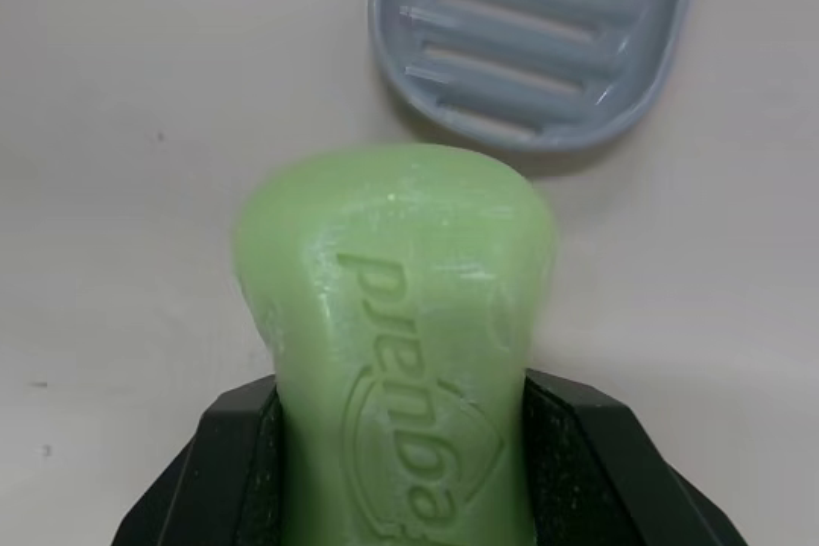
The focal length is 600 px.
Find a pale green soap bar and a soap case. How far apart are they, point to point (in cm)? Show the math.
Pale green soap bar: pixel (394, 263), depth ≈ 8.2 cm
Soap case: pixel (529, 66), depth ≈ 11.6 cm
Offset in the image plane ≈ 5.3 cm
Depth offset = 11.6 - 8.2 = 3.4 cm
Total distance = √(offset in the image plane² + depth offset²) = √(5.3² + 3.4²) = 6.3 cm
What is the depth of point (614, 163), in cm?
11.3
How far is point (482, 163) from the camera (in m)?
0.098
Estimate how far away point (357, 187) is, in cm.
8.8
